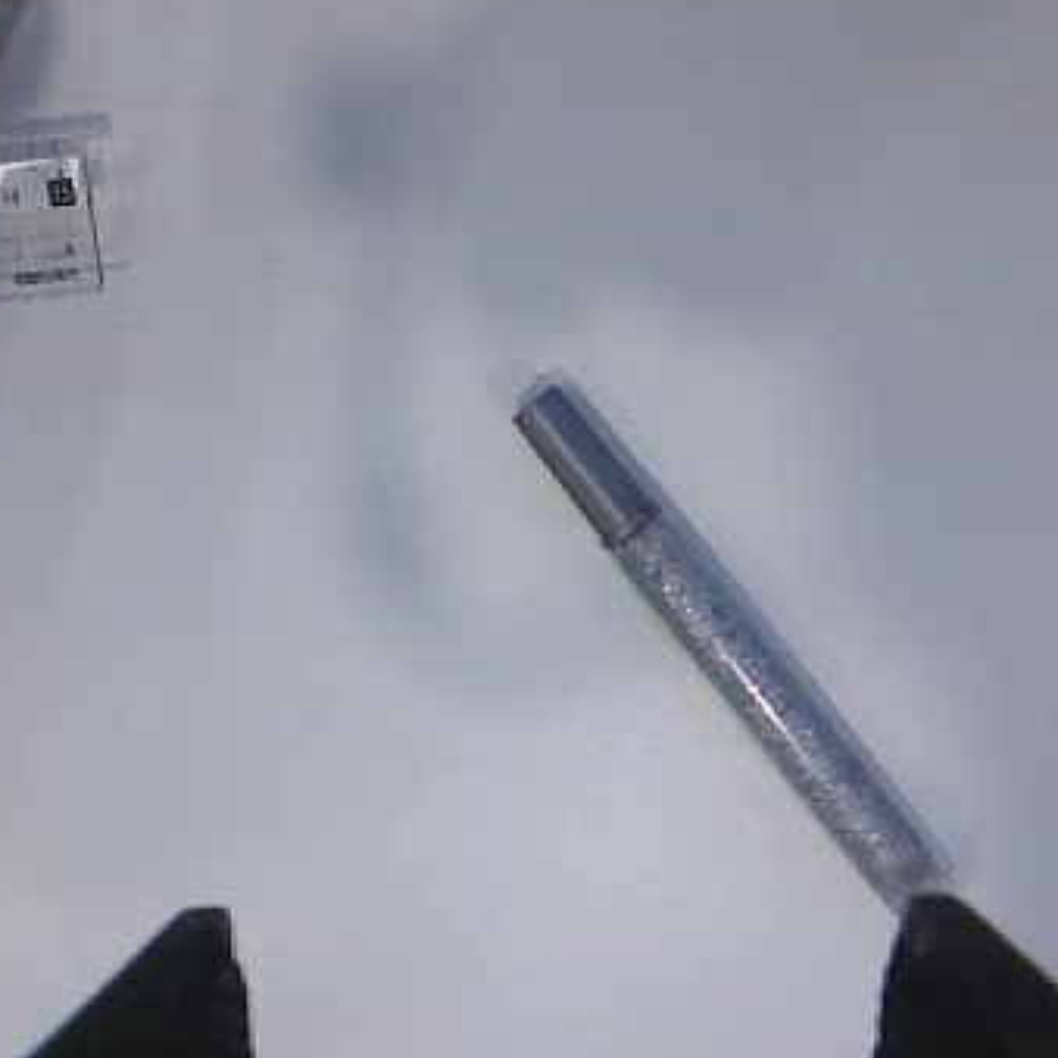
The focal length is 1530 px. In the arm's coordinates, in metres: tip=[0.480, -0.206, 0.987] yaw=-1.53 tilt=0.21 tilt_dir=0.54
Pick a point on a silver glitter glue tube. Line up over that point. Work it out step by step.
Silver glitter glue tube: pixel (669, 560)
Spot straight below the gripper: (629, 531)
Error right in the picture ≈ 0.008 m
Error up in the picture ≈ -0.006 m
Picture right, in the arm's axes = (cos(yaw), sin(yaw)) = (cos(-1.53), sin(-1.53)) = (0.041, -0.999)
Picture up, in the arm's axes = (-sin(yaw), cos(yaw)) = (0.999, 0.041)
Move = error right × picture right + error up × picture up = 0.008 × (0.041, -0.999) + (-0.006) × (0.999, 0.041) = (-0.006, -0.008) m
Goal = tip + move = (0.480, -0.206) + (-0.006, -0.008) = (0.474, -0.214) m
Length of the move = √((-0.006)² + (-0.008)²) = 0.010 m
Already lined up (within 0.02 m)? 0.010 < 0.02, so yes
